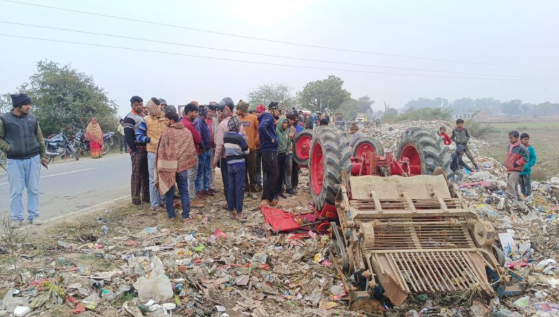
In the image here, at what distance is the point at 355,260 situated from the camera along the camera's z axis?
366cm

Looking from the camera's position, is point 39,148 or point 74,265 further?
point 39,148

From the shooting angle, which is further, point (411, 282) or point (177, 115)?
point (177, 115)

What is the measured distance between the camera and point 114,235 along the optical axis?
5086 mm

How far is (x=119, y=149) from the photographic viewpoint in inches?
733

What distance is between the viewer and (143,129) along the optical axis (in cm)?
589

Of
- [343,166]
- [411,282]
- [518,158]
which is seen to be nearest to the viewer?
[411,282]

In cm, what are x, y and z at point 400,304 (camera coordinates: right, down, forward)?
(113, 137, 330)

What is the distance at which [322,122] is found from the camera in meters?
7.43

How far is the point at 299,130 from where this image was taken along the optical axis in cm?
869

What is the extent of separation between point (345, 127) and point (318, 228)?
24944 millimetres

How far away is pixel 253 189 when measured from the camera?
24.5 ft

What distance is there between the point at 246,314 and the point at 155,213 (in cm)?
338

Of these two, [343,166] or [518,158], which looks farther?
[518,158]

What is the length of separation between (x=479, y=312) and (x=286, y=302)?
1823mm

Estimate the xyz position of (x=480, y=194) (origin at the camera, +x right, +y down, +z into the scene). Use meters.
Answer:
(4.46, 0.79, 7.84)

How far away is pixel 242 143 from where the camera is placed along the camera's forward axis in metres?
5.77

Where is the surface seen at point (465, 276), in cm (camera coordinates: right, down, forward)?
(174, 110, 330)

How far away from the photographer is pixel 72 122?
16.8m

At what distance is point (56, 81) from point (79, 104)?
1416mm

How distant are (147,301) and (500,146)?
77.2ft

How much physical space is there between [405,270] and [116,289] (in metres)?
2.75

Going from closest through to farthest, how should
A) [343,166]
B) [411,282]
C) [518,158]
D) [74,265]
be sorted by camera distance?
[411,282] < [74,265] < [343,166] < [518,158]
